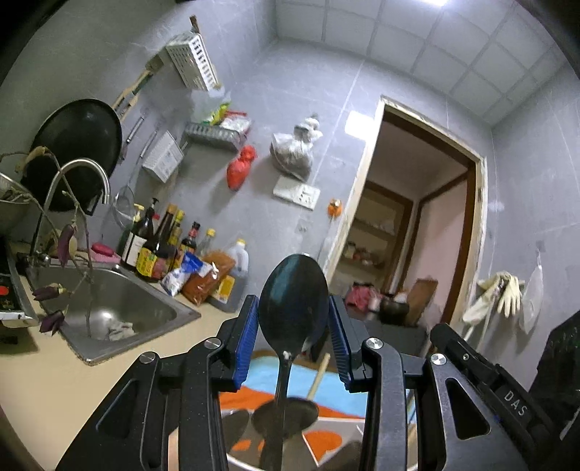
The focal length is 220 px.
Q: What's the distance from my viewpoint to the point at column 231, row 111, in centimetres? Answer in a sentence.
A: From the viewpoint of this photo, the point at column 231, row 111 is 88.7 cm away.
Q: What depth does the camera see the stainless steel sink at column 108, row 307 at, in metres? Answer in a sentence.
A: The camera sees the stainless steel sink at column 108, row 307 at a depth of 0.487 m.
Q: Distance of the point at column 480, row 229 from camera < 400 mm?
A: No
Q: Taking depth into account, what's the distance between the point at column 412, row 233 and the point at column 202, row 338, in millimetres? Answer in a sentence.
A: Going straight from the point at column 412, row 233 to the point at column 202, row 338 covers 2138 mm.
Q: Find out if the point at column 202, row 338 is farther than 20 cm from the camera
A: Yes
